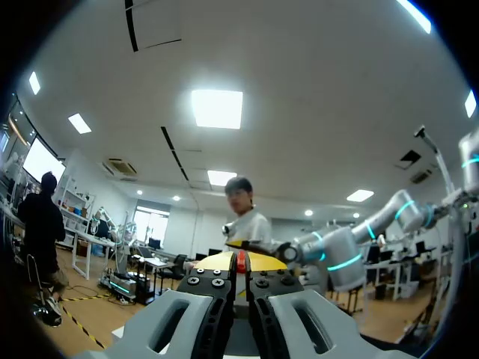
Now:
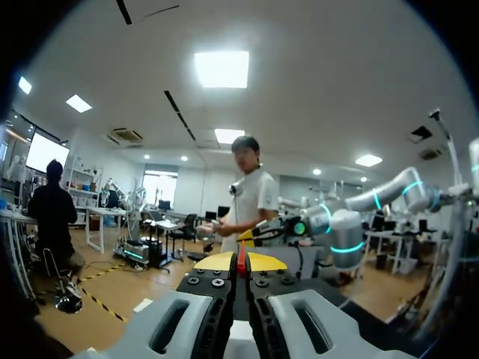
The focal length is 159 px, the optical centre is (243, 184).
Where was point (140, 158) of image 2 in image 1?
[133, 192]
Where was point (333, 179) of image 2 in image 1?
[325, 218]
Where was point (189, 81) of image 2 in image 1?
[185, 119]
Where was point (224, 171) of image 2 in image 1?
[216, 214]
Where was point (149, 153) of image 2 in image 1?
[142, 189]
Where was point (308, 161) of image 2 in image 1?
[300, 203]
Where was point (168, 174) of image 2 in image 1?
[160, 213]
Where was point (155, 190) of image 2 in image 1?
[145, 227]
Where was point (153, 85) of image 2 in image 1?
[151, 120]
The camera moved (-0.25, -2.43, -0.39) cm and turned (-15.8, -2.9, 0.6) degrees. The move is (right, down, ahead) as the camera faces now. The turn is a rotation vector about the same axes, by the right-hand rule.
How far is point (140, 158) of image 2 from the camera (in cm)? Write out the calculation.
In image 1: (133, 192)
Lens distortion: too large to triangulate
Depth by eye ≈ 457.5 cm
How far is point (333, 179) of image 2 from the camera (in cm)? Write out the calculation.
In image 1: (325, 218)
Lens distortion: too large to triangulate
Depth by eye ≈ 508.7 cm
